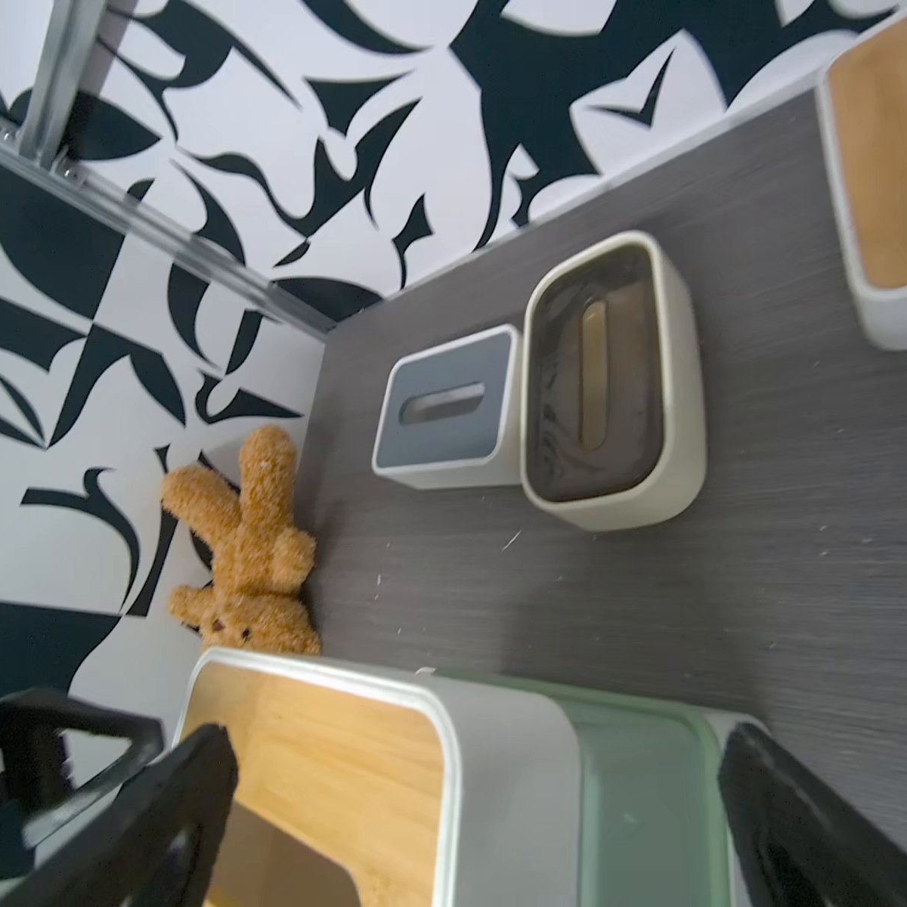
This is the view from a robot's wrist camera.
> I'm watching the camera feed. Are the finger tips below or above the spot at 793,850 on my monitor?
In the camera image, the finger tips are above the spot at 793,850.
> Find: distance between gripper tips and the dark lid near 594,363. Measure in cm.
About 31.0 centimetres straight-line.
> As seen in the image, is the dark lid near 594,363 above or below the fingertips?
The dark lid near 594,363 appears above the fingertips in the image.
